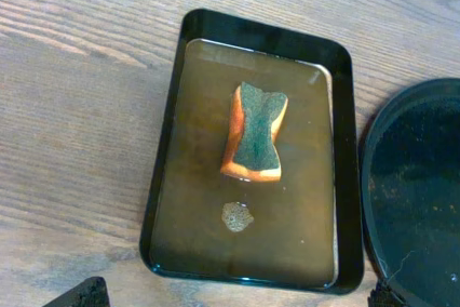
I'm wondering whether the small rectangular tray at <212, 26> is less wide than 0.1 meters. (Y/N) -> N
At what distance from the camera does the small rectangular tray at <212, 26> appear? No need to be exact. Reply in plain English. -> In this image, the depth of the small rectangular tray at <212, 26> is roughly 37 centimeters.
